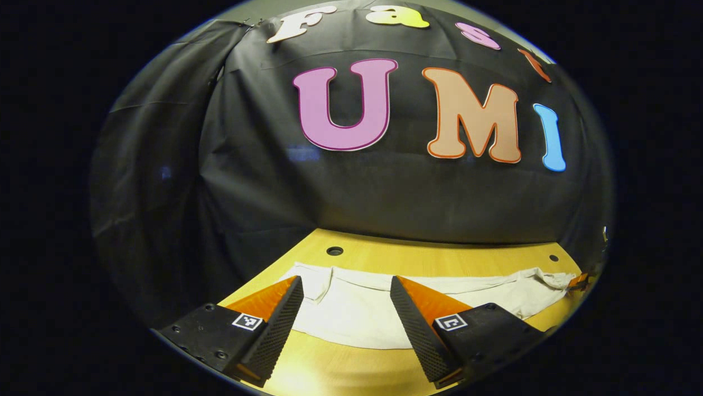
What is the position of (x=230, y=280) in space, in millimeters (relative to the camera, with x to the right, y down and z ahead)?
(-603, 461, 654)

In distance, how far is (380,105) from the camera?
407mm

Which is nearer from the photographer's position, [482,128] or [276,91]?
[482,128]

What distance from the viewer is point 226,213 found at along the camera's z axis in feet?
2.014

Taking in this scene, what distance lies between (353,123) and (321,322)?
543mm

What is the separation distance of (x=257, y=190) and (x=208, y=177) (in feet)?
0.817

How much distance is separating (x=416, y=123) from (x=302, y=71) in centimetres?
39.7

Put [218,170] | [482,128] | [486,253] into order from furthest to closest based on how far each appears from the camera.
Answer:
1. [218,170]
2. [486,253]
3. [482,128]

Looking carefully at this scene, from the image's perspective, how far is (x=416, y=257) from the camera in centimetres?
49.1

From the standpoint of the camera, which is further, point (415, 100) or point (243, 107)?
point (243, 107)

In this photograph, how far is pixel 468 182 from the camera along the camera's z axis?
1.413 feet

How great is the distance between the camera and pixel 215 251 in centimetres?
63.2

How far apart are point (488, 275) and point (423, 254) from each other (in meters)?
0.229

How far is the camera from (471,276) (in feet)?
1.219

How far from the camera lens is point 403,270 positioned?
1.439ft

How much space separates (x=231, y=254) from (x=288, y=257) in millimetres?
400

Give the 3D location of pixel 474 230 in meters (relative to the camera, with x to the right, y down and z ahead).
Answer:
(0.401, 0.119, 0.475)

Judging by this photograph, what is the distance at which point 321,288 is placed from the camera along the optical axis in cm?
36.9

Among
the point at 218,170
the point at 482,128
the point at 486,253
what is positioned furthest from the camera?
the point at 218,170

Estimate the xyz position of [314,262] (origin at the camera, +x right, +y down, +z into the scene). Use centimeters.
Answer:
(-10.8, 21.3, 48.6)

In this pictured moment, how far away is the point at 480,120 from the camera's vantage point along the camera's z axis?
34.7cm

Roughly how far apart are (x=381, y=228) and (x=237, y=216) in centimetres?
56.3
